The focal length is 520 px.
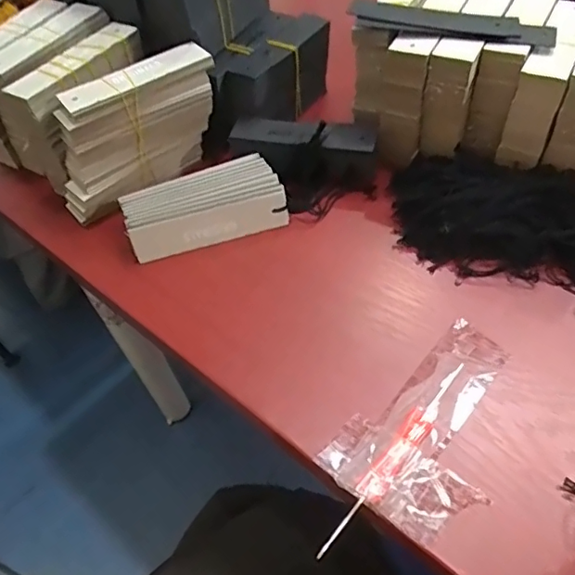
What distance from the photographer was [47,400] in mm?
1257

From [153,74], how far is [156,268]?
16.2cm

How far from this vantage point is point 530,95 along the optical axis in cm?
39.6

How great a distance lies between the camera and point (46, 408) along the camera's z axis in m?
1.265

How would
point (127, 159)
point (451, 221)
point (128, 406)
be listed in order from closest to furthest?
point (451, 221)
point (127, 159)
point (128, 406)

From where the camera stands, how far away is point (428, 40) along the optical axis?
0.415 meters

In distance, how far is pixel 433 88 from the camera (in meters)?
0.420

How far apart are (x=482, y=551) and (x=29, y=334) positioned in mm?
1209

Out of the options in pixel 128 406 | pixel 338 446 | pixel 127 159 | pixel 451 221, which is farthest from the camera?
pixel 128 406

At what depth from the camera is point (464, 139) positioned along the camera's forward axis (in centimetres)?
45.9

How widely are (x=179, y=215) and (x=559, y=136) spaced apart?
30.4cm

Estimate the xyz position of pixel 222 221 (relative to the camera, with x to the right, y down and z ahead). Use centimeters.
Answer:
(-5.3, -5.4, 42.5)

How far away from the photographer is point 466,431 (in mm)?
313

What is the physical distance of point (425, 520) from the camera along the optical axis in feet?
0.934

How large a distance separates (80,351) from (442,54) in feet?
3.476

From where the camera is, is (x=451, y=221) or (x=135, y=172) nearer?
(x=451, y=221)

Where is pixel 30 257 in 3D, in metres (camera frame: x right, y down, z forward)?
(-0.571, -0.067, 1.158)

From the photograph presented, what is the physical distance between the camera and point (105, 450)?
1.080m

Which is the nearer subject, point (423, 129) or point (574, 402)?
point (574, 402)

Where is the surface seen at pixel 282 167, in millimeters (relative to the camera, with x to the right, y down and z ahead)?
(-5, -108, 469)

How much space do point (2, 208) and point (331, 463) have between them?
0.342 meters

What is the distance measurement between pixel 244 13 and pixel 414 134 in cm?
20.7
